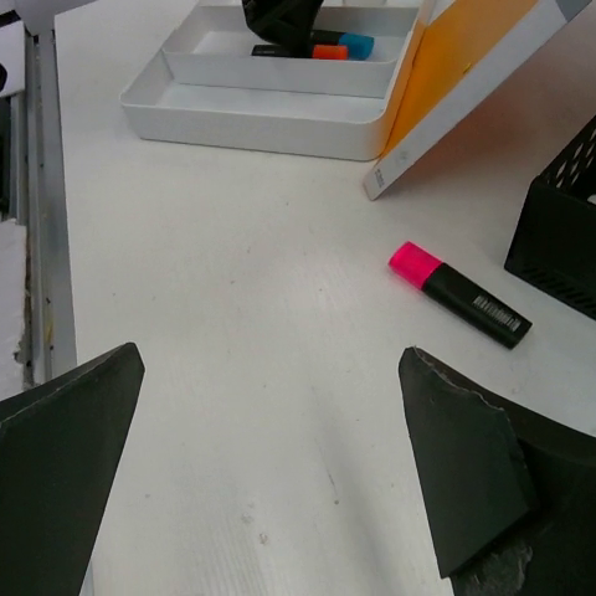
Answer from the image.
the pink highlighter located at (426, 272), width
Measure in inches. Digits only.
1.0

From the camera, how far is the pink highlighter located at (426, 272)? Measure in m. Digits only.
0.345

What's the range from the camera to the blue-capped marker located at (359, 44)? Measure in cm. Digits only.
49.9

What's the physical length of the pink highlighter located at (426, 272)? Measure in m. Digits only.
0.104

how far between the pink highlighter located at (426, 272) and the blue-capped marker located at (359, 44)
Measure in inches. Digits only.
11.5

